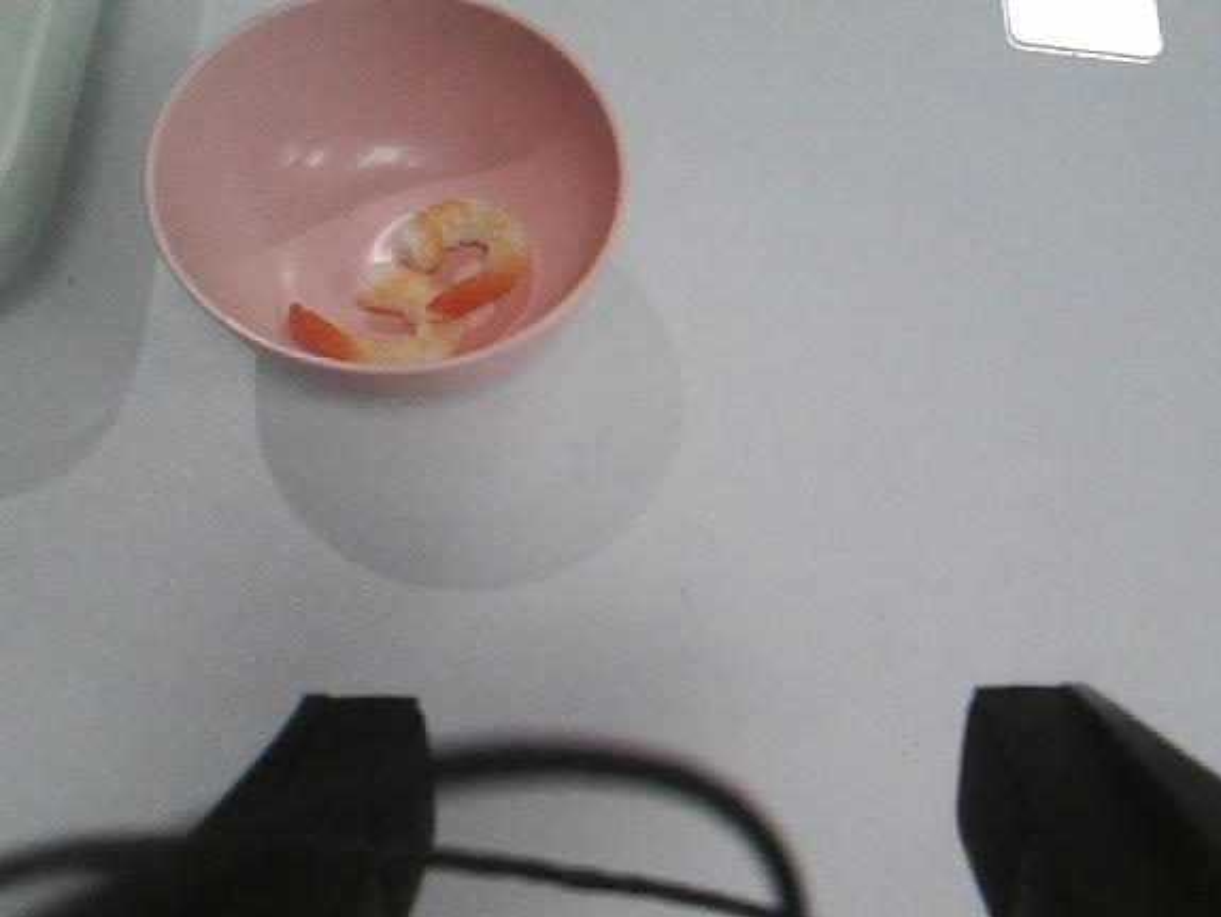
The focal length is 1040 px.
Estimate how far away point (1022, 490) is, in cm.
35.4
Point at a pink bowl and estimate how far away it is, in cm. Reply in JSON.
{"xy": [337, 115], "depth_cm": 34.2}
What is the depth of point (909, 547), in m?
0.34
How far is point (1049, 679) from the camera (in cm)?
32.9
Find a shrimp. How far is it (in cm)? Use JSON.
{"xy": [456, 222], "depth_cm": 35.1}
